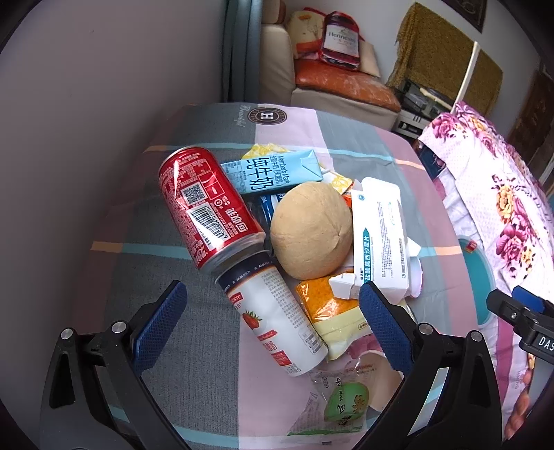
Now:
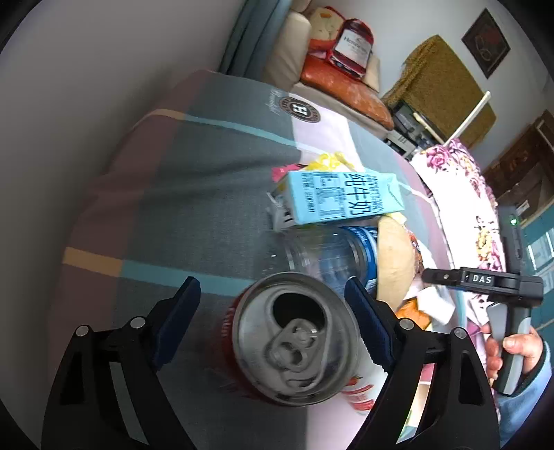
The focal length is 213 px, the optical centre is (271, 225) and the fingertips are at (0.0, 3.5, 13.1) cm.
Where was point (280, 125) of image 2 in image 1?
[244, 134]
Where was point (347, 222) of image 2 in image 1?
[254, 195]
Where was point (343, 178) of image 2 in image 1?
[246, 163]
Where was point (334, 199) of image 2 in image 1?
[236, 180]
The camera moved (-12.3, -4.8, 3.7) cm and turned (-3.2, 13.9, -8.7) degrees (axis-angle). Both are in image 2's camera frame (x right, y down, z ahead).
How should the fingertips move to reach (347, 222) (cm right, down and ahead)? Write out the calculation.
Match in image 1: (254, 195)
Lens distortion: small
Without the rotation = (254, 195) rotated by (3.2, -13.9, 8.7) degrees = (206, 175)
Parallax in x = 206 − 347 = -141 px
Pixels from centre = 206 − 271 = -65 px
Depth = (focal length × move right − pixels from centre × move ahead) ÷ parallax = (213 × (-12.3) − (-65) × 3.7) ÷ (-141) = (-2619.9 − (-240.5)) ÷ (-141) = -2379.4 ÷ (-141) = 16.9 cm
Right of the camera ≈ 6.3 cm
Down from the camera ≈ -0.2 cm
Offset = (right, down, depth) − fingertips = (6.3, -0.2, 16.9) − (0.0, 3.5, 13.1) = (6.3, -3.7, 3.8) cm
Between the fingers? no
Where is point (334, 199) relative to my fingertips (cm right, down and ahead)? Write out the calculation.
Match in image 1: (236, 180)
Lens distortion: small
Without the rotation = (236, 180) rotated by (3.2, -13.9, 8.7) degrees = (188, 154)
Parallax in x = 188 − 334 = -146 px
Pixels from centre = 188 − 271 = -83 px
Depth = (focal length × move right − pixels from centre × move ahead) ÷ parallax = (213 × (-12.3) − (-83) × 3.7) ÷ (-146) = (-2619.9 − (-307.1)) ÷ (-146) = -2312.8 ÷ (-146) = 15.8 cm
Right of the camera = (x − centre x) × depth ÷ focal length = (334 − 271) × 15.8 ÷ 213 = 4.7 cm
Down from the camera = (y − centre y) × depth ÷ focal length = (199 − 225) × 15.8 ÷ 213 = -1.9 cm
Offset = (right, down, depth) − fingertips = (4.7, -1.9, 15.8) − (0.0, 3.5, 13.1) = (4.7, -5.4, 2.7) cm
Between the fingers? no
